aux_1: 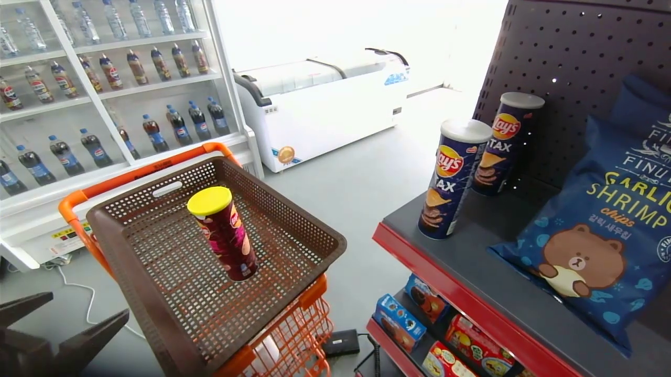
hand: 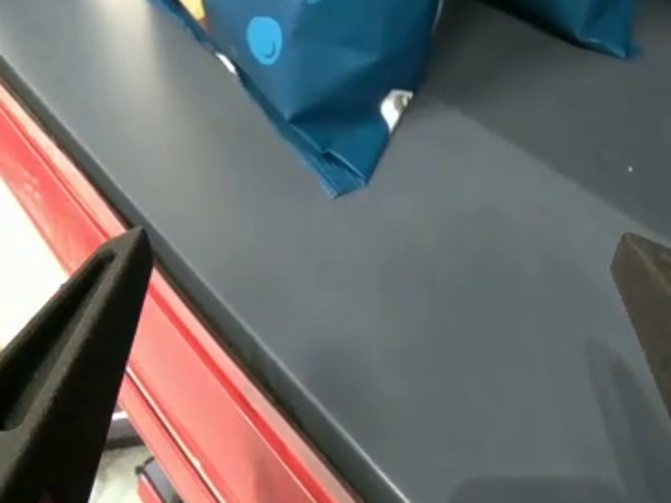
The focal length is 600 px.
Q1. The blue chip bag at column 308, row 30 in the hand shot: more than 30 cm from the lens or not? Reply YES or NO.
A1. YES

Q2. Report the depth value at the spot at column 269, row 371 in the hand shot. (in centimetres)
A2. The spot at column 269, row 371 in the hand shot sits about 32.3 cm away.

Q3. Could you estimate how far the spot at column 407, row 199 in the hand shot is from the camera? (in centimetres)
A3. It's 39.0 cm away.

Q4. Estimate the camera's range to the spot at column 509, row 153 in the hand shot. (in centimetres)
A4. Estimated at 40.7 cm.

